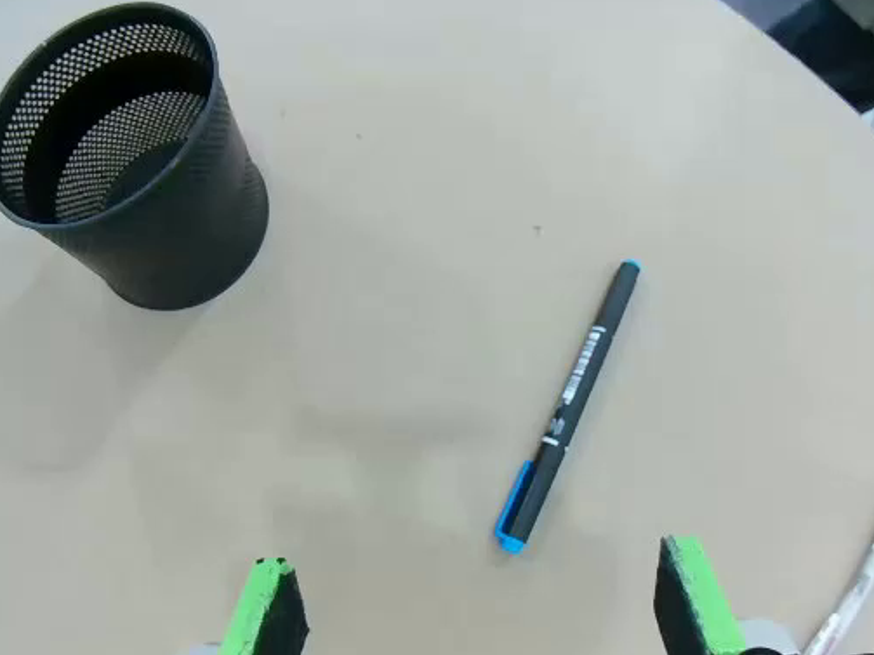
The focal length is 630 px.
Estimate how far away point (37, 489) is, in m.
0.22
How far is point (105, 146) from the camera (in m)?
0.21
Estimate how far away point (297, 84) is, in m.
0.25
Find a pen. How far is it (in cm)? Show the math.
Pixel: (539, 473)
Opposite edges: (505, 547), (632, 261)
Apparent span = sqrt((632 - 505)^2 + (547 - 261)^2) = 313 px
Actual span ≈ 13.1 cm
Distance = focal length * actual span / apparent span = 630 * 13.1 / 313 = 26.4 cm
